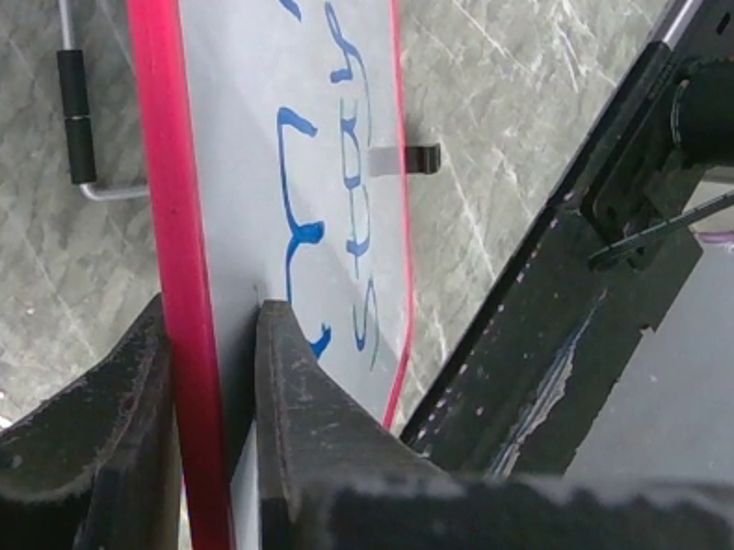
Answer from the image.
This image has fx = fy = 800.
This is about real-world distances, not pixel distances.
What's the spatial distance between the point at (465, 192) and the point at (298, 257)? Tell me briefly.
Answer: 0.276 metres
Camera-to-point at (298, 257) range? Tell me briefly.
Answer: I'd say 0.173 metres.
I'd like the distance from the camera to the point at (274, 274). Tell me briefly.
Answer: About 0.152 metres from the camera.
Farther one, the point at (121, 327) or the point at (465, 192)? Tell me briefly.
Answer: The more distant is the point at (465, 192).
